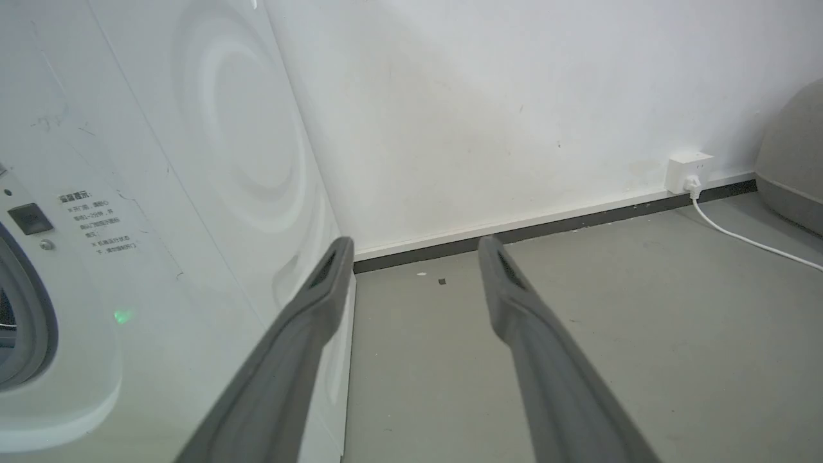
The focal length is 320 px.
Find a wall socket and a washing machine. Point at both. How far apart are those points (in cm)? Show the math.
Wall socket: at (687, 163), depth ≈ 77.2 cm
Washing machine: at (170, 230), depth ≈ 22.6 cm
Difference in the image plane ≈ 89.1 cm
Depth difference = 77.2 - 22.6 = 54.6 cm
Total distance = sqrt(difference in the image plane^2 + depth difference^2) = sqrt(89.1^2 + 54.6^2) = 104.5 cm
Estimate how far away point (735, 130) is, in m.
0.781
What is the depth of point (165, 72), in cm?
25.3
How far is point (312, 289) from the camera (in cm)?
8.7
